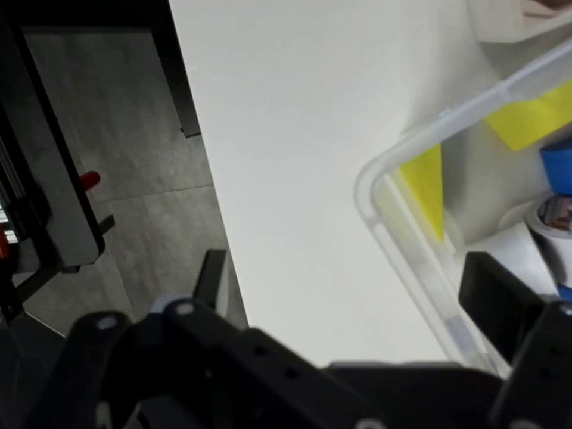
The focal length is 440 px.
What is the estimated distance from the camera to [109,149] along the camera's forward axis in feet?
4.02

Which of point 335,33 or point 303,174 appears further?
point 303,174

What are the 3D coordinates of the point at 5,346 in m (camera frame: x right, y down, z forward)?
(-1.033, 0.487, 1.551)

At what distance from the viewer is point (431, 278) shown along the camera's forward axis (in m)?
0.32

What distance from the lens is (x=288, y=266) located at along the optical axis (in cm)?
32.5

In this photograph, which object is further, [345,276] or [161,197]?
[161,197]

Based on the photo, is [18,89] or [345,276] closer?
[345,276]

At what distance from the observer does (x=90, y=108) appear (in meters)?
1.18

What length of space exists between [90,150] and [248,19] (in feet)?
3.64

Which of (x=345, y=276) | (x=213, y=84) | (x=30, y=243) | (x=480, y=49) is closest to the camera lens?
(x=480, y=49)

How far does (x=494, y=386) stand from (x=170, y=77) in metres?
1.12

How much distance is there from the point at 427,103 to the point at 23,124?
1.231 ft

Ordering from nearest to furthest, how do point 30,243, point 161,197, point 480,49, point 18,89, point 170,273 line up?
point 480,49 < point 18,89 < point 30,243 < point 161,197 < point 170,273

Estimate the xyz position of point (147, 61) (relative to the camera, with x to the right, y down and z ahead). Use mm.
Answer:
(-364, -401, 1129)

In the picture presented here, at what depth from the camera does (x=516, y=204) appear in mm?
291

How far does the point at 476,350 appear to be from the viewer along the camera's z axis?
0.33 meters

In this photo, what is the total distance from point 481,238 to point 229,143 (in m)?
0.18

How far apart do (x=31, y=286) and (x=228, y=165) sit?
30.4cm

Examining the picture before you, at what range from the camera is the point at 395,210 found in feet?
0.98

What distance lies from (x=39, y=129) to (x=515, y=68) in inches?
16.09

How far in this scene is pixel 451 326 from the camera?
1.086 ft

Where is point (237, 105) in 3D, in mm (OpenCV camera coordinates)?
(-32, -71, 284)

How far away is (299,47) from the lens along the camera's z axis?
0.27 m
